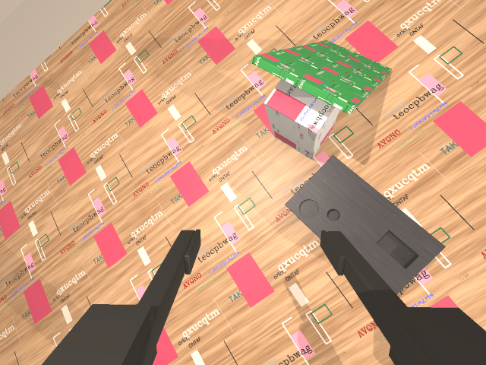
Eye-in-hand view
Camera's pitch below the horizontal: 74°
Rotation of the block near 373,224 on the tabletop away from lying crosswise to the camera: 45°
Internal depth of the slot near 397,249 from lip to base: 1.0 cm
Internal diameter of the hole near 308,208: 2.6 cm
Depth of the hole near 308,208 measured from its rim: 0.6 cm
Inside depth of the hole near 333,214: 1.1 cm
